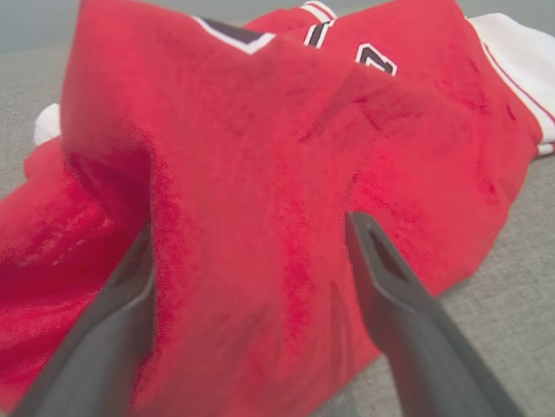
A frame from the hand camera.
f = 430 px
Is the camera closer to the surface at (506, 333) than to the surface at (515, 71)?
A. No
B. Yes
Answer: B
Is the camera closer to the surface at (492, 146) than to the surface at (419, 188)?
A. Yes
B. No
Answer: B
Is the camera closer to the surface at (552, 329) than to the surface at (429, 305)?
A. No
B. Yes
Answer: A
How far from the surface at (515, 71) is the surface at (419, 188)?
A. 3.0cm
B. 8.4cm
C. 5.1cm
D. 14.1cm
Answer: D
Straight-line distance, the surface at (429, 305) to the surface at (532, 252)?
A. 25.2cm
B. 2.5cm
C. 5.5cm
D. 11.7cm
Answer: D
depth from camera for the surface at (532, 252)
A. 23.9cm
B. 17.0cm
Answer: B
